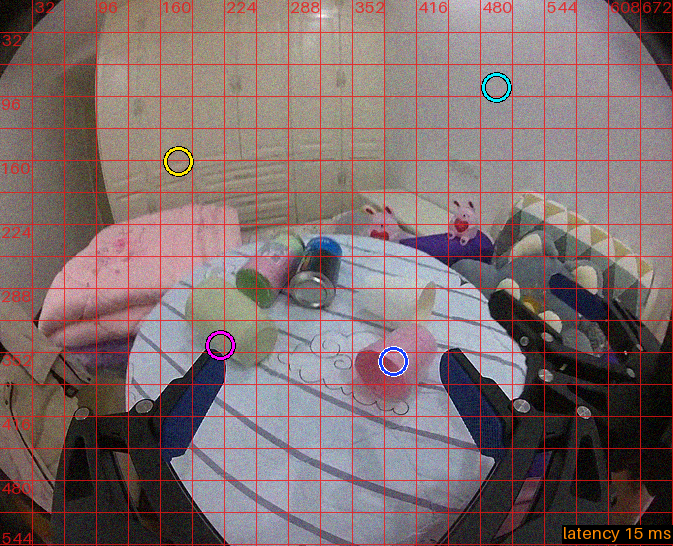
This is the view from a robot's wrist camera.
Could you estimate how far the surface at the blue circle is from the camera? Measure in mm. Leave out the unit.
221

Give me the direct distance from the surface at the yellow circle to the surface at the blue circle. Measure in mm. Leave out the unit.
2043

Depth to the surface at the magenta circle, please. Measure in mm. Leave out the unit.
267

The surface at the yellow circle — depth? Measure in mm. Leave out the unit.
1571

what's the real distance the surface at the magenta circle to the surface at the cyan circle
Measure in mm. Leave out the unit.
1494

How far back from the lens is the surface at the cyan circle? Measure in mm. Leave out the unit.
824

